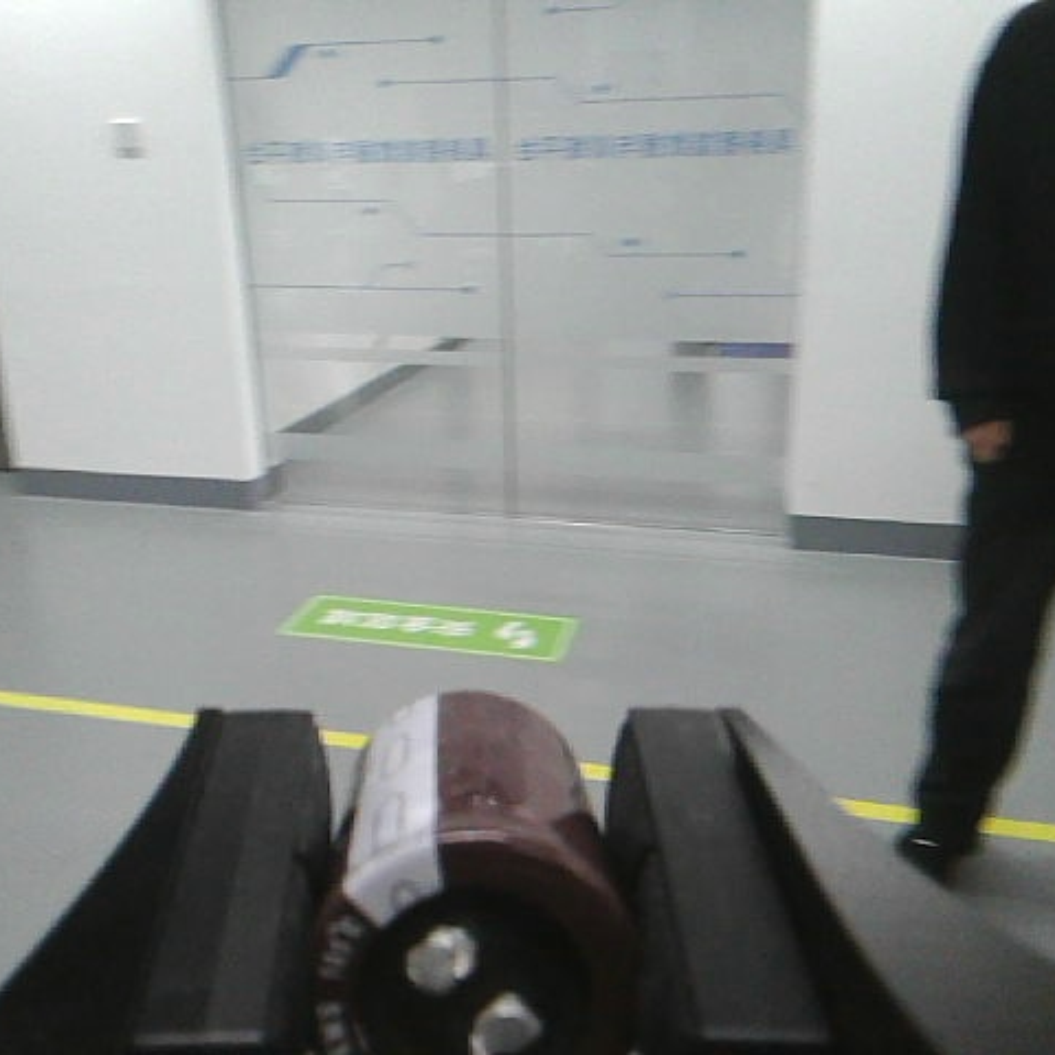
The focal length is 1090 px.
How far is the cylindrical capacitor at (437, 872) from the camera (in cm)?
8.9
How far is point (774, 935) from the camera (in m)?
0.080
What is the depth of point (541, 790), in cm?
9.9
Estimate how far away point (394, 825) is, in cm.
9.2
